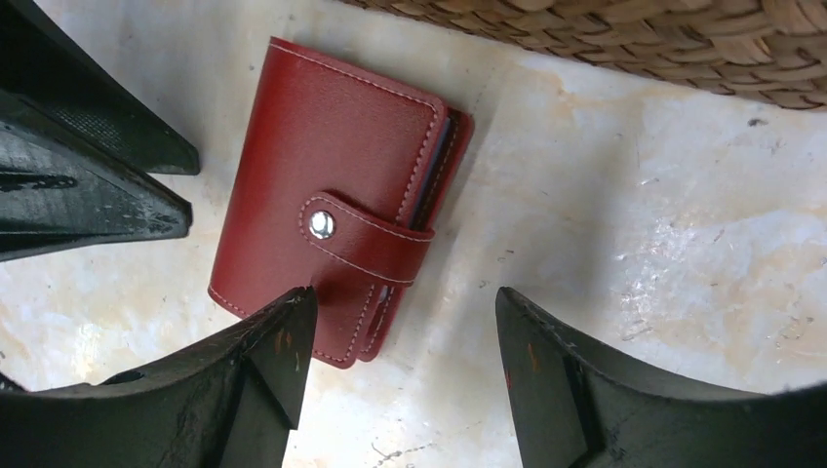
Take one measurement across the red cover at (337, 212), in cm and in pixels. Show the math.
Physical span ~ 7.6 cm
Edges: (237, 175), (427, 246)
Apparent span = sqrt((427 - 237)**2 + (246 - 175)**2) = 203 px
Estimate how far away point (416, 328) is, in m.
0.167
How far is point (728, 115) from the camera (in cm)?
12.3
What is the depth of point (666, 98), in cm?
12.7
